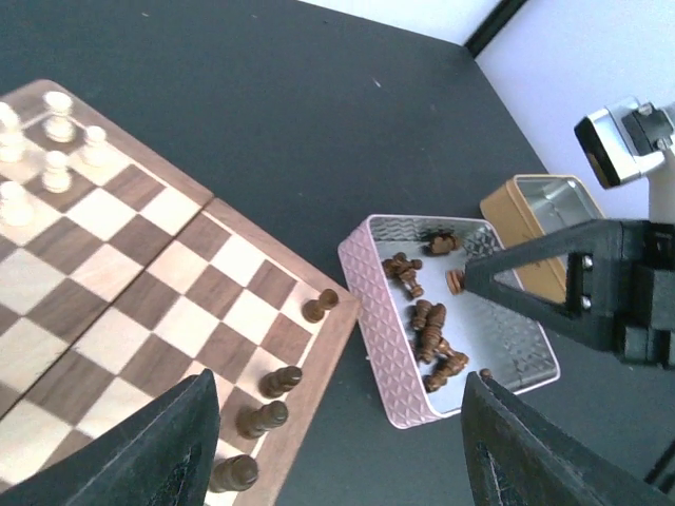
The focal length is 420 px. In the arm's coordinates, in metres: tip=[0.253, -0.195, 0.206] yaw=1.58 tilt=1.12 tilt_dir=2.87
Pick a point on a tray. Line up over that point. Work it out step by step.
Tray: pixel (502, 342)
Going straight down, the gripper lands at: (174, 478)
Error right in the image ~ 0.292 m
Error up in the image ~ 0.140 m
Image right, in the arm's axes = (cos(yaw), sin(yaw)) = (cos(1.58), sin(1.58)) = (-0.009, 1.000)
Image up, in the arm's axes = (-sin(yaw), cos(yaw)) = (-1.000, -0.009)
Move = error right * image right + error up * image up = 0.292 * (-0.009, 1.000) + 0.140 * (-1.000, -0.009) = (-0.143, 0.291) m
New position = tip + move = (0.253, -0.195) + (-0.143, 0.291) = (0.110, 0.096) m
Length of the move = sqrt((-0.143)**2 + 0.291**2) = 0.324 m
Already lined up (within 0.02 m)? 0.324 >= 0.02, so no
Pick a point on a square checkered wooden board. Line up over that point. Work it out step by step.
Square checkered wooden board: pixel (92, 236)
Going straight down, the gripper lands at: (174, 478)
Error right in the image ~ -0.084 m
Error up in the image ~ 0.127 m
Image right, in the arm's axes = (cos(yaw), sin(yaw)) = (cos(1.58), sin(1.58)) = (-0.009, 1.000)
Image up, in the arm's axes = (-sin(yaw), cos(yaw)) = (-1.000, -0.009)
Move = error right * image right + error up * image up = -0.084 * (-0.009, 1.000) + 0.127 * (-1.000, -0.009) = (-0.126, -0.085) m
New position = tip + move = (0.253, -0.195) + (-0.126, -0.085) = (0.127, -0.280) m
Length of the move = sqrt((-0.126)**2 + (-0.085)**2) = 0.152 m
Already lined up (within 0.02 m)? 0.152 >= 0.02, so no
